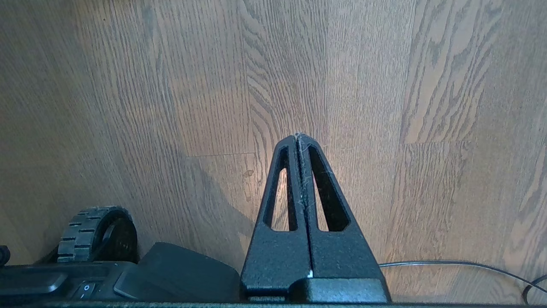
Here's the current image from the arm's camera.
the surface at column 63, row 117 depth value: 0.46 m.
the surface at column 34, row 108 depth estimate: 0.45 m.
3D dist the surface at column 469, row 49 to the surface at column 74, row 240: 0.67 m.
depth of the surface at column 460, row 170: 0.48 m.
